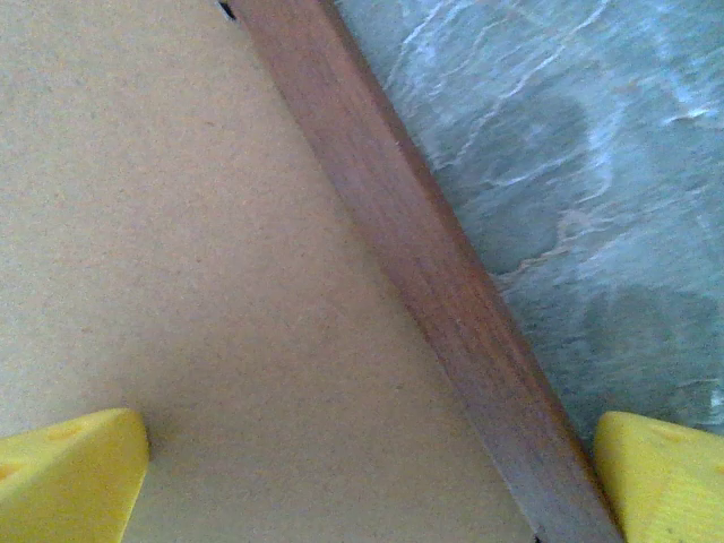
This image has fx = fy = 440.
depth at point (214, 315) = 11 cm.
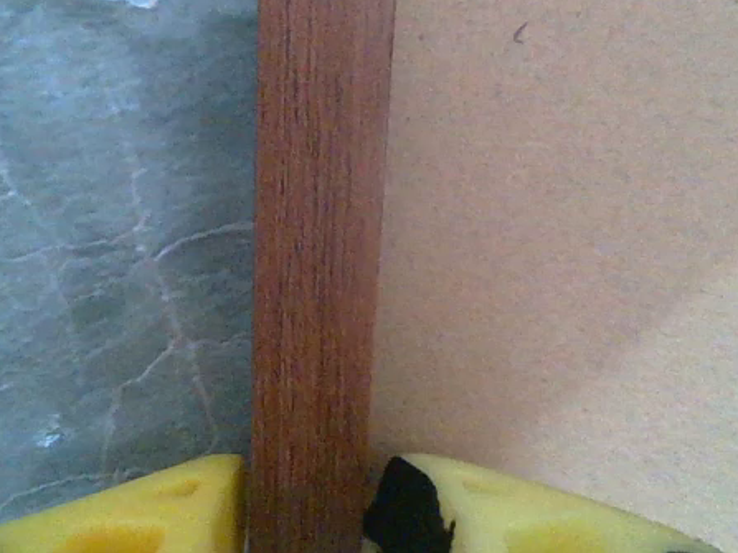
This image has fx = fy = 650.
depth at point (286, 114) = 7 cm.
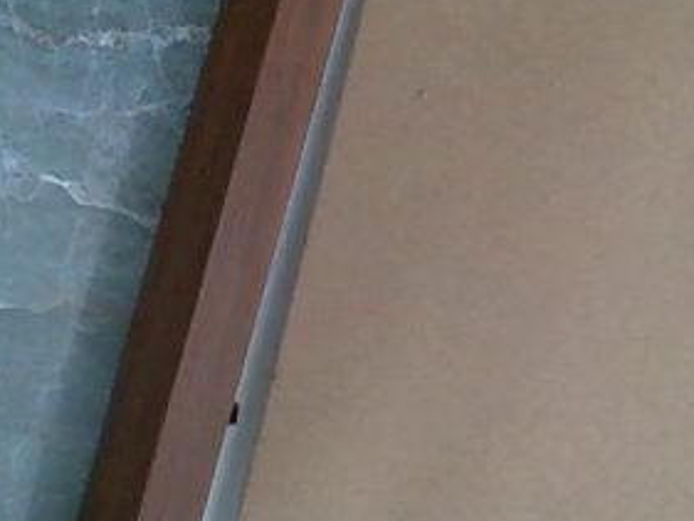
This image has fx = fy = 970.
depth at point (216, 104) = 17 cm.
